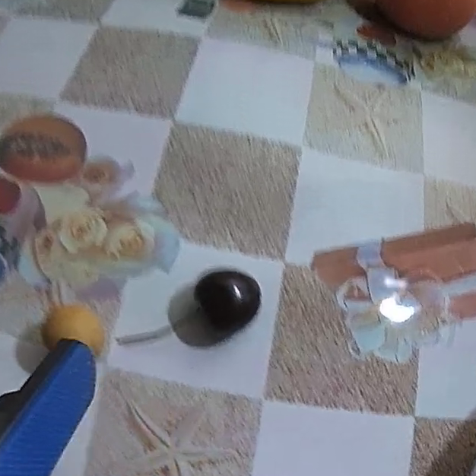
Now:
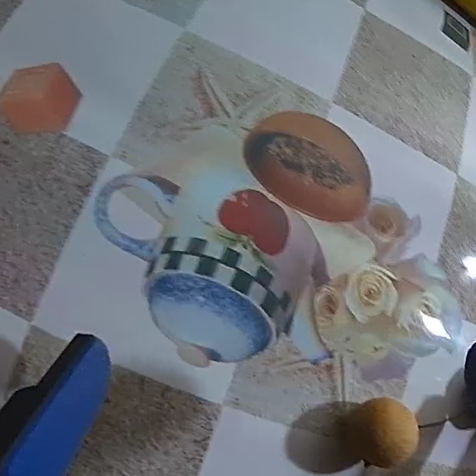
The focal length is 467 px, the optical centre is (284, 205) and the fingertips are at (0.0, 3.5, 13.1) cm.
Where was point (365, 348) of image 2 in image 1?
[77, 274]
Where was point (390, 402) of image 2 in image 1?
[67, 305]
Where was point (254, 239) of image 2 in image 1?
out of view
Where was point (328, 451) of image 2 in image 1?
[38, 355]
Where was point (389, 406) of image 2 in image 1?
[64, 307]
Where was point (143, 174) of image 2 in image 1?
out of view
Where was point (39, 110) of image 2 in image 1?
out of view
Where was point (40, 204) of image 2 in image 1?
out of view
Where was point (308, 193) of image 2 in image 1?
[35, 168]
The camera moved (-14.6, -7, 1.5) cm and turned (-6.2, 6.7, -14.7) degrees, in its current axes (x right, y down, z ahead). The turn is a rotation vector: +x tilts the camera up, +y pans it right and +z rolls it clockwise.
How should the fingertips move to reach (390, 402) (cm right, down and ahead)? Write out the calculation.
Match in image 1: (67, 305)
Lens distortion: too large to triangulate
Depth by eye ≈ 14.3 cm
Right of the camera ≈ 3.6 cm
Down from the camera ≈ 6.6 cm
From the fingertips = (right, down, depth) − fingertips = (3.6, 6.6, 14.3) − (0.0, 3.5, 13.1) = (3.6, 3.1, 1.2) cm
Would the fingertips close on that exact spot? no
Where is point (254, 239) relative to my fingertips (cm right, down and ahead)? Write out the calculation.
Match in image 1: out of view, so can't triangulate
Depth by eye ≈ 16.2 cm
Right of the camera = (x − centre x) × depth ÷ focal length = (254 − 284) × 16.2 ÷ 467 = -1.0 cm
Down from the camera = (y − centre y) × depth ÷ focal length = (239 − 205) × 16.2 ÷ 467 = 1.2 cm
From the fingertips = (right, down, depth) − fingertips = (-1.0, 1.2, 16.2) − (0.0, 3.5, 13.1) = (-1.0, -2.3, 3.1) cm
Would the fingertips close on that exact spot? no
